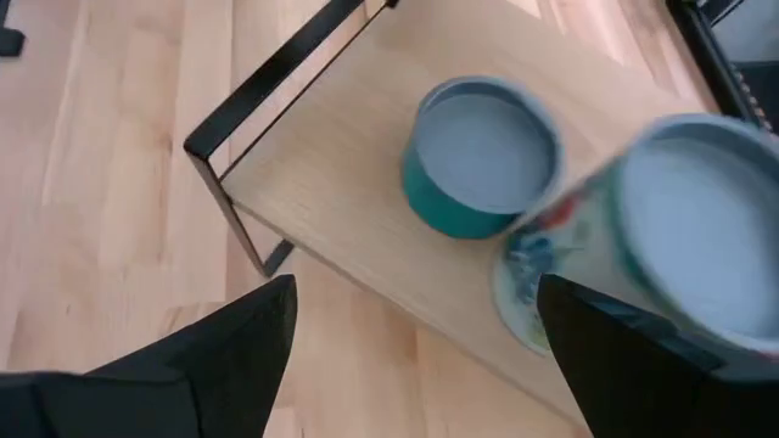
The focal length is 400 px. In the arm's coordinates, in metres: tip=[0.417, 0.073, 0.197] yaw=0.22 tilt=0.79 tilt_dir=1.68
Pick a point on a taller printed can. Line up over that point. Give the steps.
Taller printed can: at (659, 235)
Where the gripper would land: (369, 356)
Error right in the picture ≈ 0.066 m
Error up in the picture ≈ 0.014 m
Picture right, in the arm's axes = (cos(yaw), sin(yaw)) = (cos(0.22), sin(0.22)) = (0.976, 0.218)
Picture up, in the arm's axes = (-sin(yaw), cos(yaw)) = (-0.218, 0.976)
Move = error right × picture right + error up × picture up = 0.066 × (0.976, 0.218) + 0.014 × (-0.218, 0.976) = (0.061, 0.028) m
New position = tip + move = (0.417, 0.073) + (0.061, 0.028) = (0.478, 0.101) m
Distance to move = √(0.061² + 0.028²) = 0.067 m
Lined up before the move (within 0.02 m)? 0.067 ≥ 0.02, so no
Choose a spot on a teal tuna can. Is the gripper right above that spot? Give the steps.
Teal tuna can: at (482, 157)
Where the gripper would land: (369, 356)
Error right in the picture ≈ 0.034 m
Error up in the picture ≈ 0.067 m
Picture right, in the arm's axes = (cos(yaw), sin(yaw)) = (cos(0.22), sin(0.22)) = (0.976, 0.218)
Picture up, in the arm's axes = (-sin(yaw), cos(yaw)) = (-0.218, 0.976)
Move = error right × picture right + error up × picture up = 0.034 × (0.976, 0.218) + 0.067 × (-0.218, 0.976) = (0.019, 0.073) m
New position = tip + move = (0.417, 0.073) + (0.019, 0.073) = (0.436, 0.146) m
Distance to move = √(0.019² + 0.073²) = 0.075 m
Lined up (within 0.02 m)? 0.075 ≥ 0.02, so no
